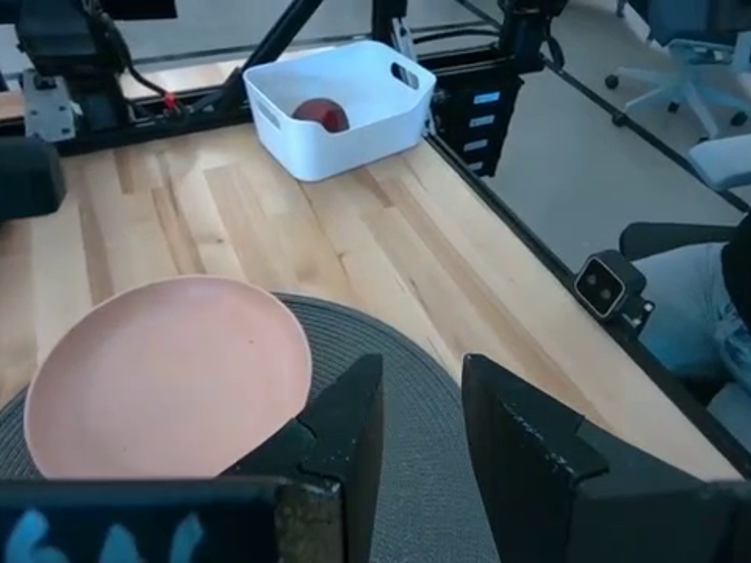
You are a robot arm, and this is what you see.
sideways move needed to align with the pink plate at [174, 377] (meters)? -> 0.168 m left
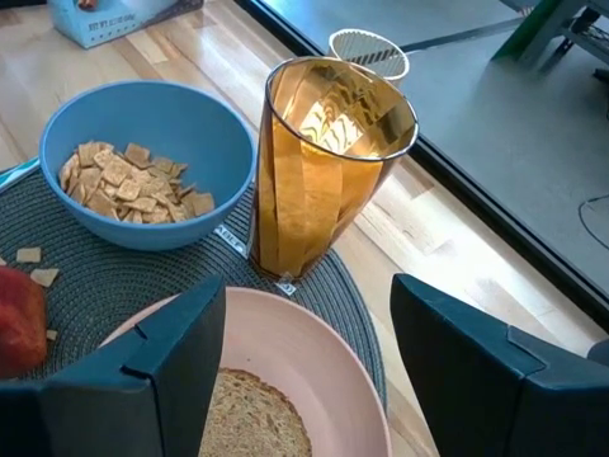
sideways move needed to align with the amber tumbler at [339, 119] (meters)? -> 0.028 m right
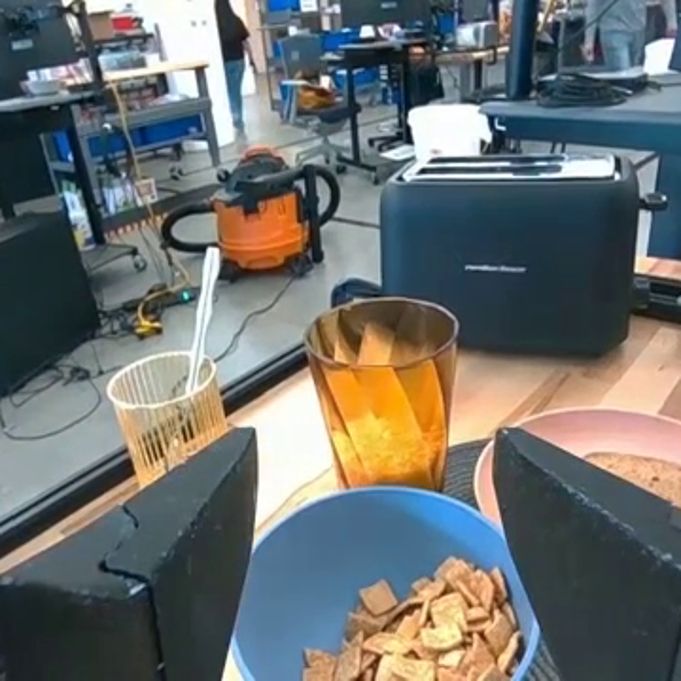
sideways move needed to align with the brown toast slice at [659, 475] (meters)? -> 0.233 m right
